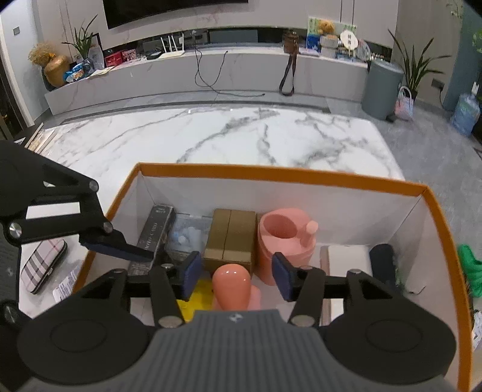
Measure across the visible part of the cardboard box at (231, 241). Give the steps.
True span ≈ 4.6 cm
Edges: (207, 240), (255, 243)
Span in the image = √((255 - 207)² + (243 - 240)²) = 48 px
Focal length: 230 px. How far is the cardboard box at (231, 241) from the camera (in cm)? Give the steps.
Depth = focal length · true span / span in the image = 230 · 4.6 / 48 = 22.0 cm
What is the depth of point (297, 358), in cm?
4.2
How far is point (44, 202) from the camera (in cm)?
9.2
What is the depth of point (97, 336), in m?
0.045
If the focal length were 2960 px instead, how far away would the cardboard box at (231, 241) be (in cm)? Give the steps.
Depth = focal length · true span / span in the image = 2960 · 4.6 / 48 = 283.7 cm
